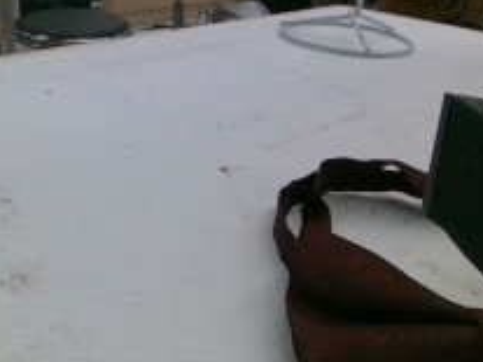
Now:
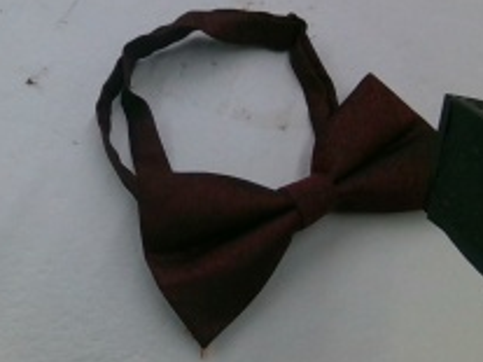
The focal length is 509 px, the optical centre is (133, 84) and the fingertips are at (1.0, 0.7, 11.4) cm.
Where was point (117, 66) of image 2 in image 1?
[311, 175]
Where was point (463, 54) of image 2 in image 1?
out of view
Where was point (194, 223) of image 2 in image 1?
[351, 286]
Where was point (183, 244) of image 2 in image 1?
[334, 305]
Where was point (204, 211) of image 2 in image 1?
[365, 279]
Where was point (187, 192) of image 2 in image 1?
[350, 256]
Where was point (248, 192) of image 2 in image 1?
[420, 286]
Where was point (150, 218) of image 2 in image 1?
[304, 268]
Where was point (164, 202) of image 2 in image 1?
[323, 254]
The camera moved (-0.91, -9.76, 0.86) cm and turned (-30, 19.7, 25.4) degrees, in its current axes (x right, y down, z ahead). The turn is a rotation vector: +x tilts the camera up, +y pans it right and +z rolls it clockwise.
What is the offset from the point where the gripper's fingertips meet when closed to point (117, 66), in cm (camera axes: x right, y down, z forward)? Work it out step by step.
Match in image 1: (311, 175)
Lens distortion: small
Corrected for the turn = (311, 175) rotated by (30, -19.7, -25.4) degrees = (98, -140)
Disparity in y = -140 - 66 = -206 px
Pixels from centre = -140 - 84 = -224 px
Depth = (focal length * move down - pixels from centre * move ahead) / disparity = (509 * (-9.76) - (-224) * 0.86) / (-206) = (-4967.84 - (-192.64)) / (-206) = -4775.2 / (-206) = 23.2 cm
Right of the camera = (x - centre x) * depth / focal length = (117 - 133) * 23.2 / 509 = -0.7 cm
Down from the camera = (y - centre y) * depth / focal length = (66 - 84) * 23.2 / 509 = -0.8 cm
From the fingertips = (right, down, depth) - fingertips = (-0.7, -0.8, 23.2) - (1.0, 0.7, 11.4) = (-1.7, -1.5, 11.8) cm
Between the fingers? no
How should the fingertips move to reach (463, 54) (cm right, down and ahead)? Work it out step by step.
Match in image 1: out of view, so can't triangulate
Depth by eye ≈ 22.8 cm
Right of the camera = (x - centre x) * depth / focal length = (463 - 133) * 22.8 / 509 = 14.8 cm
Down from the camera = (y - centre y) * depth / focal length = (54 - 84) * 22.8 / 509 = -1.3 cm
From the fingertips = (right, down, depth) - fingertips = (14.8, -1.3, 22.8) - (1.0, 0.7, 11.4) = (13.8, -2.0, 11.4) cm
Between the fingers? no
